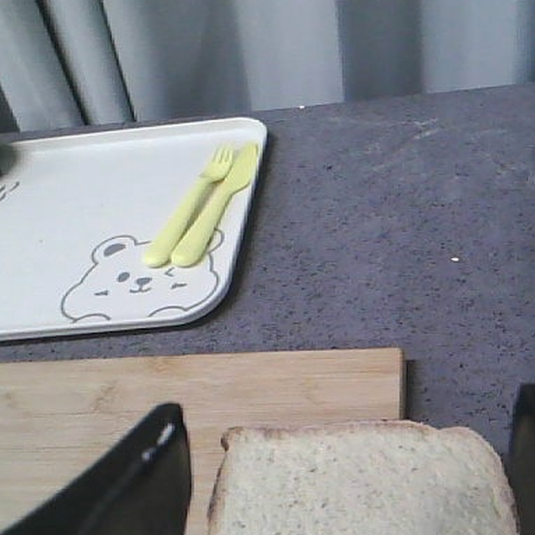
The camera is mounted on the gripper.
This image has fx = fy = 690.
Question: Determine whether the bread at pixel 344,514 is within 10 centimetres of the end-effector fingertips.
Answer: nope

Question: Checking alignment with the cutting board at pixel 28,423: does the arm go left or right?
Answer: left

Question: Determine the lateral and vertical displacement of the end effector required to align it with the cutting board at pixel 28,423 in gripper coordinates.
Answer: 181 millimetres to the left; 153 millimetres down

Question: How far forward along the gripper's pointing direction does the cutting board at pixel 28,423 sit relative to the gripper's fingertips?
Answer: 233 millimetres

